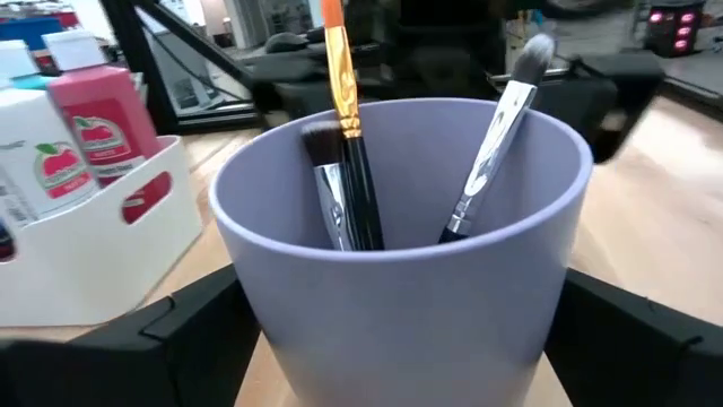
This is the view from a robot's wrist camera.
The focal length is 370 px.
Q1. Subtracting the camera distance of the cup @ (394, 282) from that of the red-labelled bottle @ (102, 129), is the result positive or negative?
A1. Positive.

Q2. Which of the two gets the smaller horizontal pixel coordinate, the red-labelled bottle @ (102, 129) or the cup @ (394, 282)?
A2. The red-labelled bottle.

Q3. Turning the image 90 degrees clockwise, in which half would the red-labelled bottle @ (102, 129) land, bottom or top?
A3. Top.

